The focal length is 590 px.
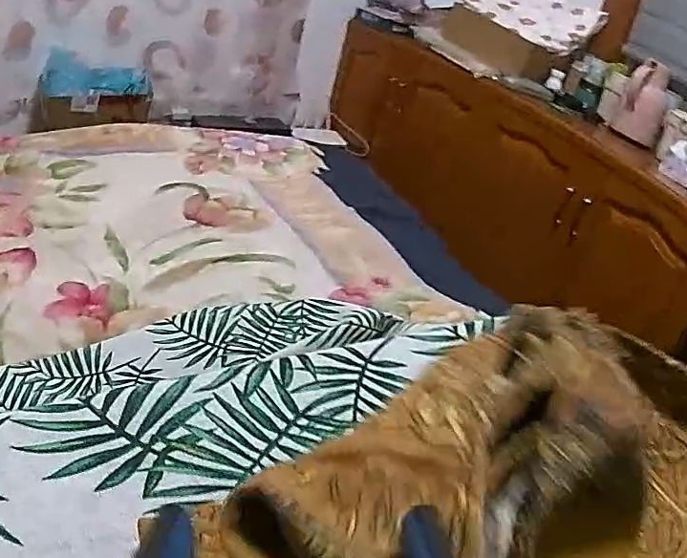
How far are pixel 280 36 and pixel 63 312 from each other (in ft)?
4.83

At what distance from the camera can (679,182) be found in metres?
1.19

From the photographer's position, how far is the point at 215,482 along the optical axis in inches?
7.95

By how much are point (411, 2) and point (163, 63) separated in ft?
2.59

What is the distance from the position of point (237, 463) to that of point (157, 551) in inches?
4.81

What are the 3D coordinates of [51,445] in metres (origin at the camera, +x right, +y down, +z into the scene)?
(-0.108, 0.059, 0.193)

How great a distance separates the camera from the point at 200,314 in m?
0.59

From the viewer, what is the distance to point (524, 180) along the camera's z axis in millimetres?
1424

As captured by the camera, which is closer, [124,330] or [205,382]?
[205,382]

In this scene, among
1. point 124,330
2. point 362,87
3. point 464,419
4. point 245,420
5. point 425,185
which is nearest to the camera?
point 464,419

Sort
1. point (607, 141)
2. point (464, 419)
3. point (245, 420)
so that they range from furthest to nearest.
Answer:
point (607, 141) → point (245, 420) → point (464, 419)

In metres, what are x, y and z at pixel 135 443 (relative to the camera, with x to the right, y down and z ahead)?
(-0.078, 0.060, 0.206)

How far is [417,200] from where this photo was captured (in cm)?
177.6

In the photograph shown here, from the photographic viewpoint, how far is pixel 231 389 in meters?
0.24

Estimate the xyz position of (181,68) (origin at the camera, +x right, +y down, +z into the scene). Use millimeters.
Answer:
(-488, -673, 1727)

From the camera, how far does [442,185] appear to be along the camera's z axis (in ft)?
5.50

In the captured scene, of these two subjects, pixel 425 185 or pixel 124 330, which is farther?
pixel 425 185

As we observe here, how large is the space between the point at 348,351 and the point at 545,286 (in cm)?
121.8

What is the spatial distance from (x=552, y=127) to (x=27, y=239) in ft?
3.78

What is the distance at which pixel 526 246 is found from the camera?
143.4 centimetres

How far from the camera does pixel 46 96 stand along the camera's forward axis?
1.47 m

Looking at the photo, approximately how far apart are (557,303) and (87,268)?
1.07 metres
